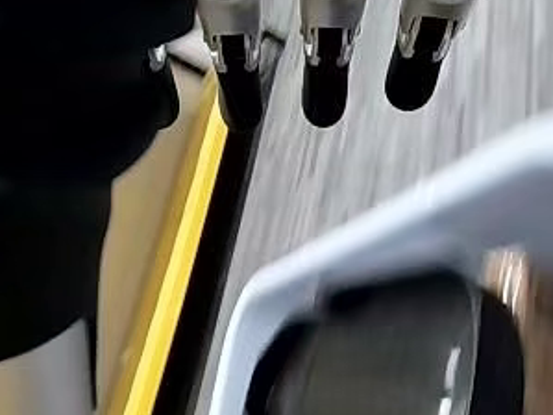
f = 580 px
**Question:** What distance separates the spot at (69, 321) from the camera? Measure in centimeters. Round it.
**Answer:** 8

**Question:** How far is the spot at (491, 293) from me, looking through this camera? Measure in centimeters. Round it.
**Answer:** 27

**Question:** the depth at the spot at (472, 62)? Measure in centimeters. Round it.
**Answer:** 101

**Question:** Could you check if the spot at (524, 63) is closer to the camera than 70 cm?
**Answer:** no

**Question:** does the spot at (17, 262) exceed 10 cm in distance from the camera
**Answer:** no

